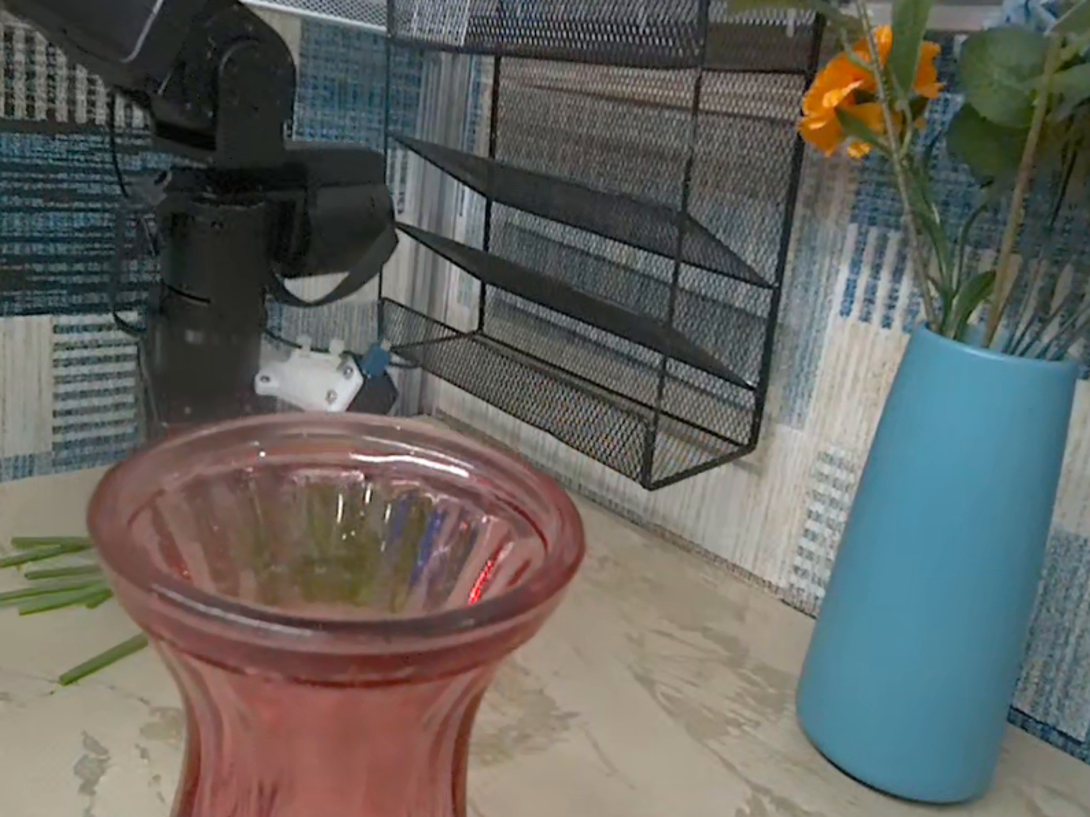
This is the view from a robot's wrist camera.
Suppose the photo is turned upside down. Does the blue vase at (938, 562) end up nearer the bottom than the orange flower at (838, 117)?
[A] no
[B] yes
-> A
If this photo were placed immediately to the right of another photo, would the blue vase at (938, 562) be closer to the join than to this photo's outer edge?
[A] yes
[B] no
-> B
